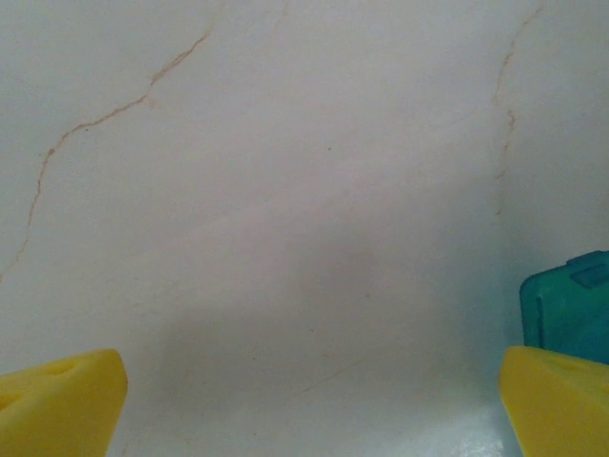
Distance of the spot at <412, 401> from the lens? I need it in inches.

Roughly 4.6 in.

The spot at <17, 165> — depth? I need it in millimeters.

130 mm.

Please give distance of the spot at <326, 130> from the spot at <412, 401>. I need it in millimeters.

About 91 mm, straight-line.

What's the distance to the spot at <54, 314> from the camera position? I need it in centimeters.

12.5 cm.

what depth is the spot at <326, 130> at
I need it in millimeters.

Looks like 124 mm.

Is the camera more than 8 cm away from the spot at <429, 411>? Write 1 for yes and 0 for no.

1

